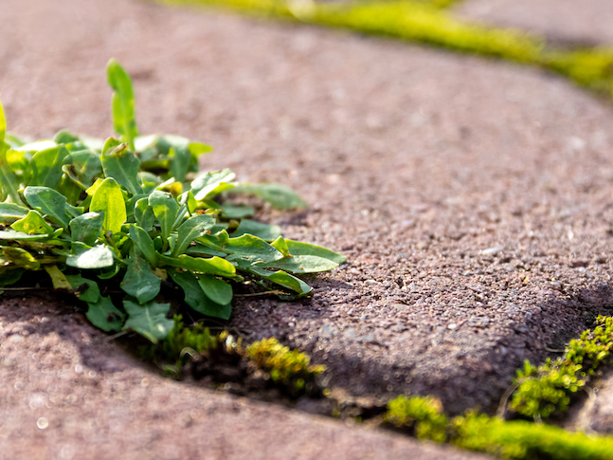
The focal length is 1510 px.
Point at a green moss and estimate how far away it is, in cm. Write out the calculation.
Position in the image: (284, 365)
Opposite edges: (246, 345), (315, 381)
Apparent size = √((315 − 246)² + (381 − 345)²) = 78 px
Real size ≈ 1.5 cm
Distance from the camera = focal length × real size ÷ apparent size = 1510 × 1.5 ÷ 78 = 29.0 cm
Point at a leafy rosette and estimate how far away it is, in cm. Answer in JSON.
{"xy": [90, 221], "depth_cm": 30.0}
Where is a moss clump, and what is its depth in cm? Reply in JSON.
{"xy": [568, 450], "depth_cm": 26.6}
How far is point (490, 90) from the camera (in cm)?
40.0
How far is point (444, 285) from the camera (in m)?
0.307
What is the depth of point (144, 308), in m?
0.293
